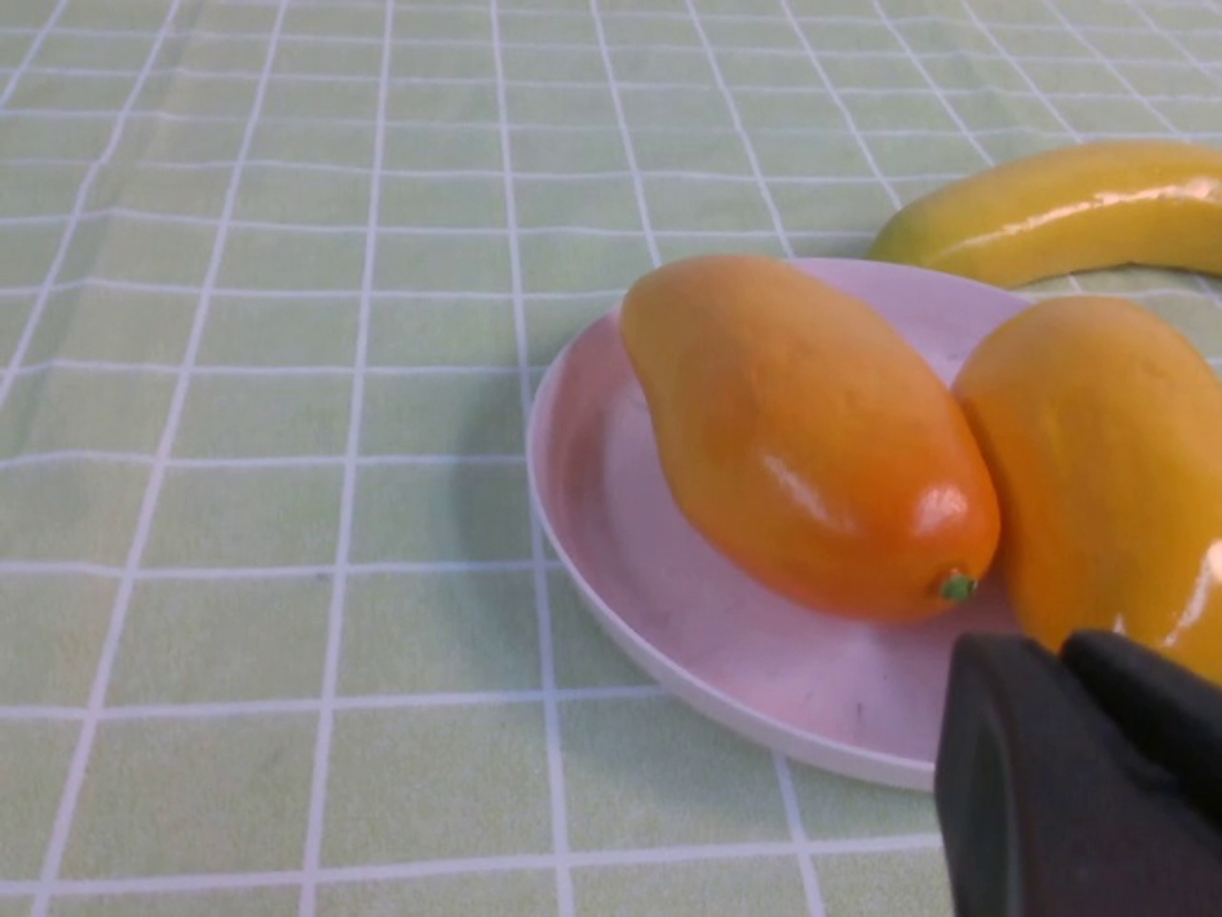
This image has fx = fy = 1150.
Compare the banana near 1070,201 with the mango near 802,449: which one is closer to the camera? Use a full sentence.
In the depth comparison of the banana near 1070,201 and the mango near 802,449, the closer one is the mango.
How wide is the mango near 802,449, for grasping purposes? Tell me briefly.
Width-wise, the mango near 802,449 comes in at 6.8 cm.
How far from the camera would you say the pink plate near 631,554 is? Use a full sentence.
In this image, the depth of the pink plate near 631,554 is roughly 29.1 cm.
